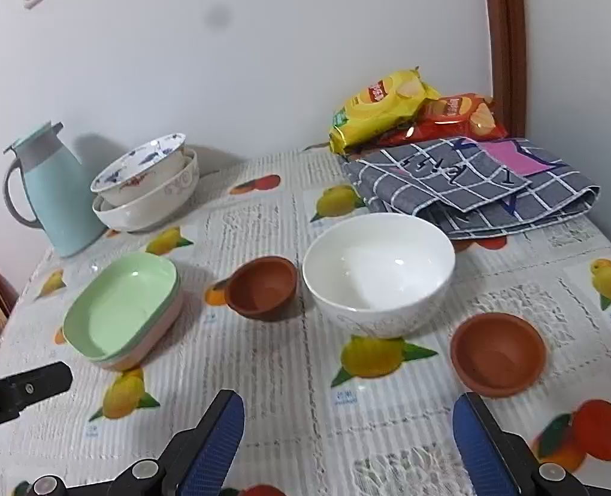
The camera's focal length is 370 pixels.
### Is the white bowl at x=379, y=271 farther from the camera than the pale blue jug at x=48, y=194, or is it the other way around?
The pale blue jug lies farther out.

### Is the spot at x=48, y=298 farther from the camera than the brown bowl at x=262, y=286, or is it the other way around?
The spot at x=48, y=298 lies farther out.

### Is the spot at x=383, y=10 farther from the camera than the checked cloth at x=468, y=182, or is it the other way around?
The spot at x=383, y=10 lies farther out.

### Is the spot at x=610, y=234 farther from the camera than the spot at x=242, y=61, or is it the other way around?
The spot at x=242, y=61 lies farther out.

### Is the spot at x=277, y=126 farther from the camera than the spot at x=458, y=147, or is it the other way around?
The spot at x=277, y=126 lies farther out.

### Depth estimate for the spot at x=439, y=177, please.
417 millimetres.

